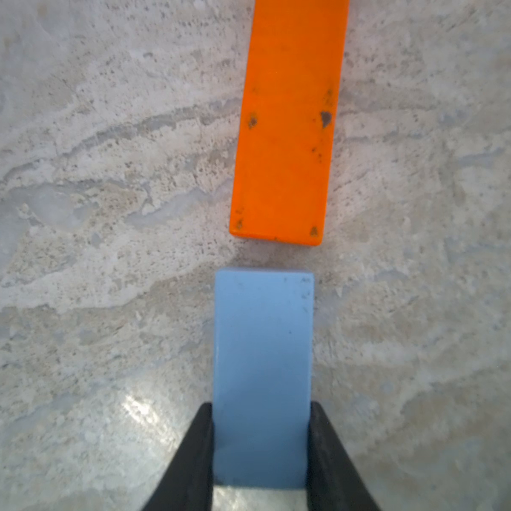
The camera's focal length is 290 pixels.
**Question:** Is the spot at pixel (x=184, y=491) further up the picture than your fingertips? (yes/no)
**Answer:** No.

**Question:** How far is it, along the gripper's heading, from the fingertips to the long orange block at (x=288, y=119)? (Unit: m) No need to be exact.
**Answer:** Around 0.03 m to go.

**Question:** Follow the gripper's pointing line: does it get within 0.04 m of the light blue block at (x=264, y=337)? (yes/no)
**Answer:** yes

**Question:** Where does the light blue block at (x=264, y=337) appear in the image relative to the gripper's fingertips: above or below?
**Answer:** In the image, the light blue block at (x=264, y=337) is above the gripper's fingertips.

